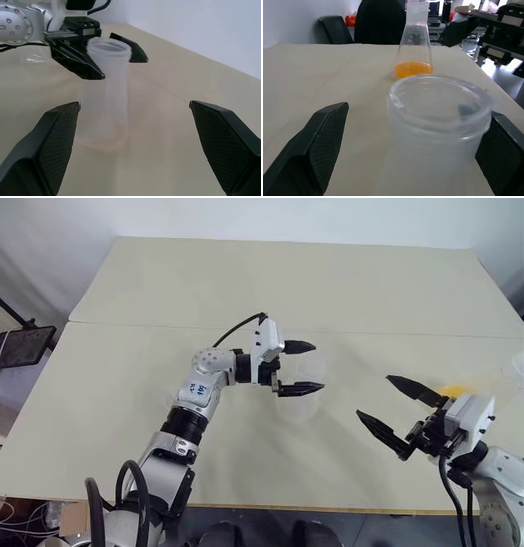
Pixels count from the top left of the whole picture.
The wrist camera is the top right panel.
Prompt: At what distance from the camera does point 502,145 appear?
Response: 0.067 meters

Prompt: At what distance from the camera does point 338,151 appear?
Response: 0.082 meters

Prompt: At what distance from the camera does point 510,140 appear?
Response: 0.063 meters

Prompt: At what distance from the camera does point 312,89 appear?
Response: 0.355 meters

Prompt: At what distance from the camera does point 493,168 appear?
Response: 0.070 meters

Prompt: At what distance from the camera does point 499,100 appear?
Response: 0.318 meters

